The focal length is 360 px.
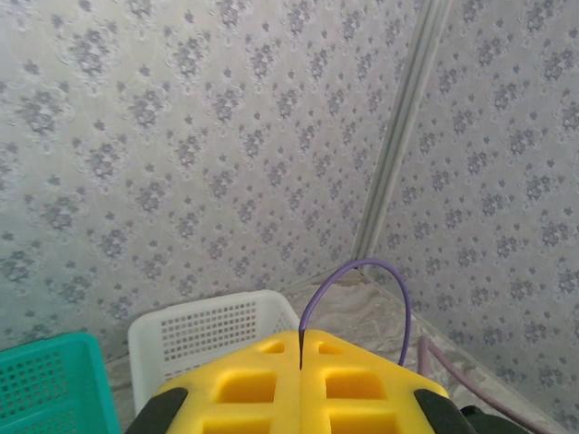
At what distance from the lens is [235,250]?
69.7cm

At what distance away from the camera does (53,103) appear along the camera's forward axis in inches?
15.90

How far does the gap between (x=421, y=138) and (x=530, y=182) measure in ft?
0.768

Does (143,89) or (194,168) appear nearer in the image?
(143,89)

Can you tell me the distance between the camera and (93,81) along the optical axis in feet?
1.370

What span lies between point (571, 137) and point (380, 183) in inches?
15.11

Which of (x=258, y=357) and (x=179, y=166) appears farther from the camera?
(x=179, y=166)

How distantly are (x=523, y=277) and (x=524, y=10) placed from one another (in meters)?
0.473

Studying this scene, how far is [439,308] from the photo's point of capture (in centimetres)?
84.2

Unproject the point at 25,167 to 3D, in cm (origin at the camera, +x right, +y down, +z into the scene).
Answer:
(-30.4, -5.7, 41.6)

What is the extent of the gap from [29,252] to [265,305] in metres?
0.373

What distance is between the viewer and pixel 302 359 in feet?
0.245

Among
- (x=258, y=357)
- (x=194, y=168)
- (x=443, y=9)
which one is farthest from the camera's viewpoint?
(x=443, y=9)

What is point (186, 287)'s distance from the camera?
26.07 inches

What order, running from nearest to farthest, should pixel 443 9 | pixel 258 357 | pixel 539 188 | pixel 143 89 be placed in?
1. pixel 258 357
2. pixel 143 89
3. pixel 539 188
4. pixel 443 9

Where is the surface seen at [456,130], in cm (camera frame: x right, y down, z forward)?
(33.8, -17.5, 72.1)

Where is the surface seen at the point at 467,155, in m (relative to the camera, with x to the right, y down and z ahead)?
(0.357, -0.124, 0.715)

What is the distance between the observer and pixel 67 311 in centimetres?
53.7

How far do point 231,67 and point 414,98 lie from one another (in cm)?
43.0

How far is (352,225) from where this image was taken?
0.919 meters

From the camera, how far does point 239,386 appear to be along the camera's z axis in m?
0.073

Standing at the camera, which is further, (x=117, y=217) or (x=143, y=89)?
(x=117, y=217)

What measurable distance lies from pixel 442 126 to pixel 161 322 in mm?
653
